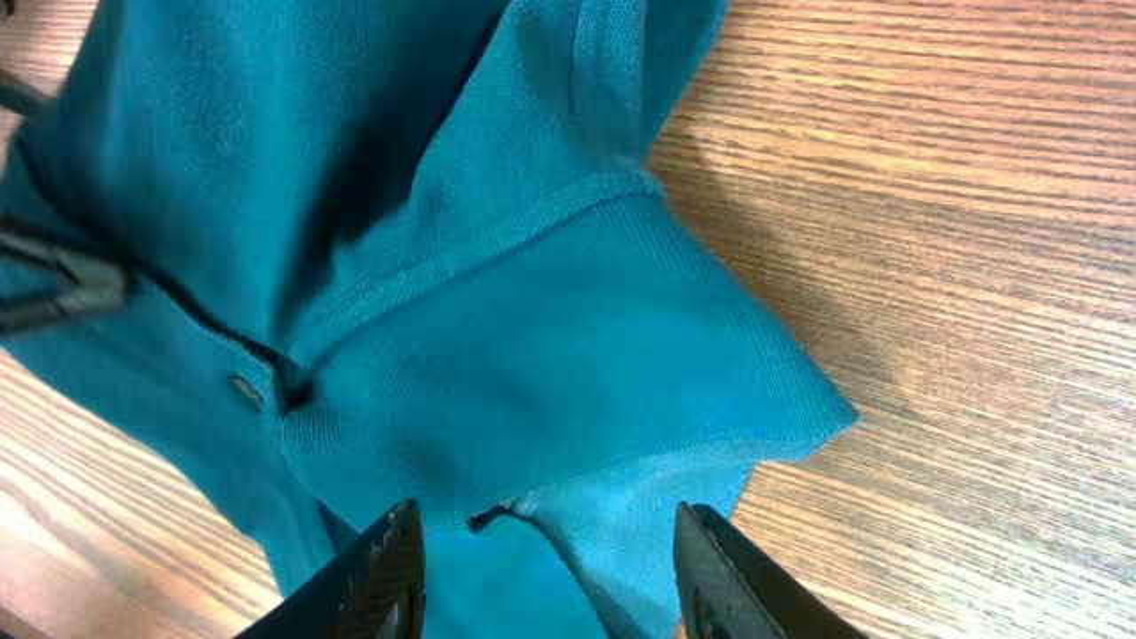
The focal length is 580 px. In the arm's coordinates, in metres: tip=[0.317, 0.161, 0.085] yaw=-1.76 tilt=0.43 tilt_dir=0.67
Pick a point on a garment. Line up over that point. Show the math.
Garment: pixel (435, 322)
Going straight down, the gripper lands at: (645, 409)
Offset right in the image ≈ -0.063 m
Offset up in the image ≈ 0.021 m
Image right, in the arm's axes = (cos(yaw), sin(yaw)) = (cos(-1.76), sin(-1.76)) = (-0.188, -0.982)
Image up, in the arm's axes = (-sin(yaw), cos(yaw)) = (0.982, -0.188)
Move = offset right × image right + offset up × image up = -0.063 × (-0.188, -0.982) + 0.021 × (0.982, -0.188) = (0.032, 0.058) m
Goal = tip + move = (0.317, 0.161) + (0.032, 0.058) = (0.349, 0.219) m
Distance to move = √(0.032² + 0.058²) = 0.066 m
Lined up before moving (within 0.02 m)? 0.066 ≥ 0.02, so no
